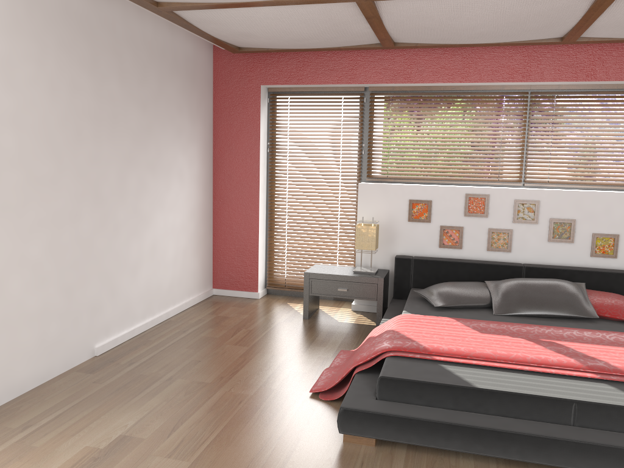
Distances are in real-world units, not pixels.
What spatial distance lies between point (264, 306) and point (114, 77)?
96.3 inches

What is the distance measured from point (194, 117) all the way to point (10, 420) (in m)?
3.02

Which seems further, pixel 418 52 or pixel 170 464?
pixel 418 52

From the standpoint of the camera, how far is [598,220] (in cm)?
449

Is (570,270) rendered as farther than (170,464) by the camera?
Yes

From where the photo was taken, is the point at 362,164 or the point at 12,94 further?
the point at 362,164

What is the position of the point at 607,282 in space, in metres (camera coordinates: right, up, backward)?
(2.38, -0.39, -4.35)

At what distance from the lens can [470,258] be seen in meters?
4.79

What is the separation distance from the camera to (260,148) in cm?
528

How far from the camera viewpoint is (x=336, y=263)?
540cm

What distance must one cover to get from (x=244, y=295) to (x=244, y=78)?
2.15 metres

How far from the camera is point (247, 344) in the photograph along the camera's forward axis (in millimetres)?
4086

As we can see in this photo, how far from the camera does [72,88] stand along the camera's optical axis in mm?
3391

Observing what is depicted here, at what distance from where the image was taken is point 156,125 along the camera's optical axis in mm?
4360

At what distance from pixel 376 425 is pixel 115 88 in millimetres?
2857

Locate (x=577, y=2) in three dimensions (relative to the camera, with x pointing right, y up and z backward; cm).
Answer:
(160, 139, -325)

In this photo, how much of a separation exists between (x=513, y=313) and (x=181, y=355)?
2.40 meters

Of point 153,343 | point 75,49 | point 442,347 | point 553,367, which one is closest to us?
point 553,367

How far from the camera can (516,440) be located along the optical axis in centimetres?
245

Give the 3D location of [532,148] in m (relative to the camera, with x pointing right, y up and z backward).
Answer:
(1.96, 0.76, -4.82)

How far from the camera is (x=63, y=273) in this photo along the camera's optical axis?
341 centimetres

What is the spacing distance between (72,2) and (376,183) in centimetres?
279

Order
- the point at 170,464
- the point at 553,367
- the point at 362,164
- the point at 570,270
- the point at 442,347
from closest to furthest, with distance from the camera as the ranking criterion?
the point at 170,464 → the point at 553,367 → the point at 442,347 → the point at 570,270 → the point at 362,164
